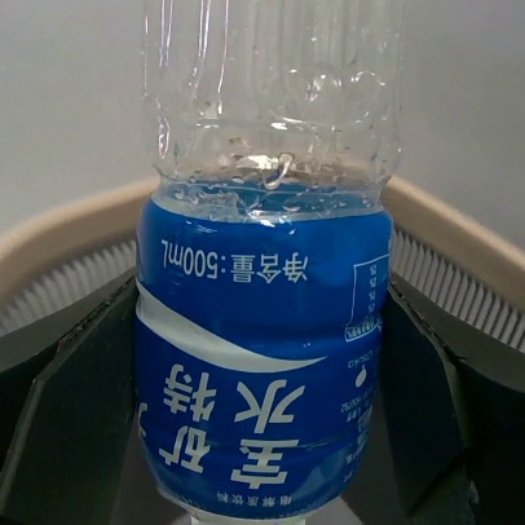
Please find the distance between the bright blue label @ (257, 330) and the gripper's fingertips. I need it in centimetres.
4.6 cm.
